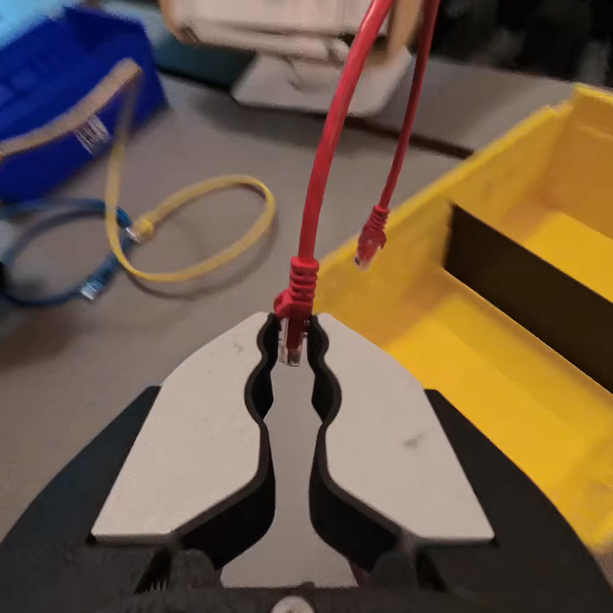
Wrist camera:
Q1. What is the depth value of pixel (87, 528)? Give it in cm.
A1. I'd estimate 6.0 cm.

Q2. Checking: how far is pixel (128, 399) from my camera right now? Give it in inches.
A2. Somewhere near 13.9 in.

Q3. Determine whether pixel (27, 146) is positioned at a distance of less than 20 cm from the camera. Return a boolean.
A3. false

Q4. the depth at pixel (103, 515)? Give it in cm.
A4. About 6.2 cm from the camera.

